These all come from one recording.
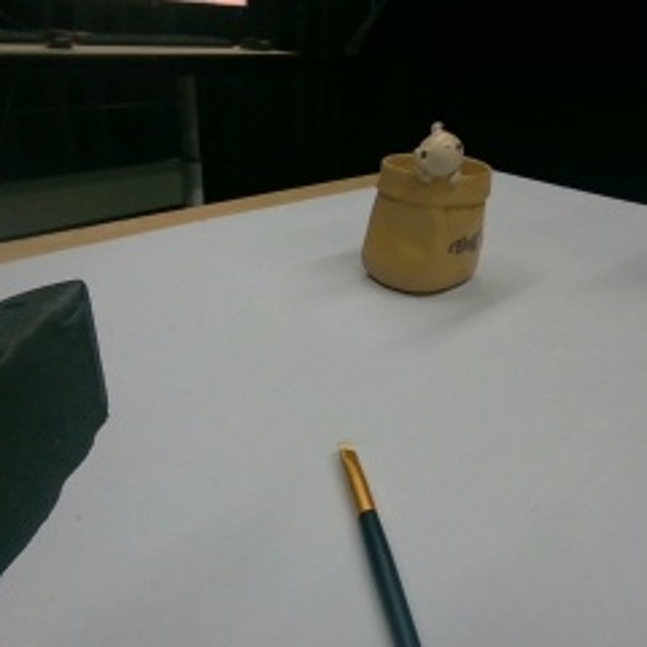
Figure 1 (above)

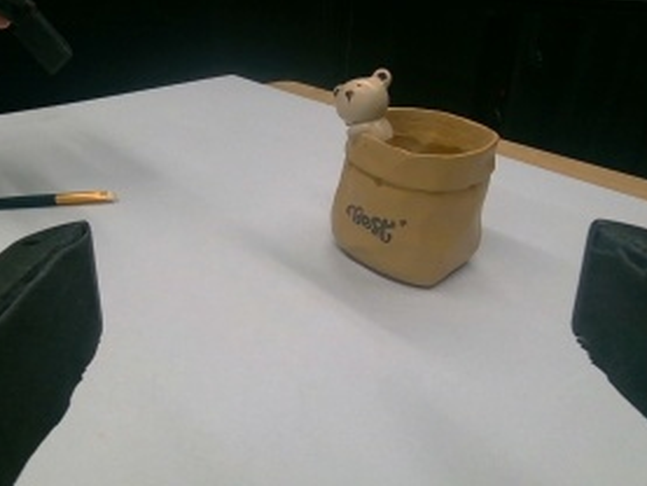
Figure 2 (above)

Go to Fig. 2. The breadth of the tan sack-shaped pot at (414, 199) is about 0.075 m.
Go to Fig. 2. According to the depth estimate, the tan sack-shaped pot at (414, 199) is 0.250 m from the camera.
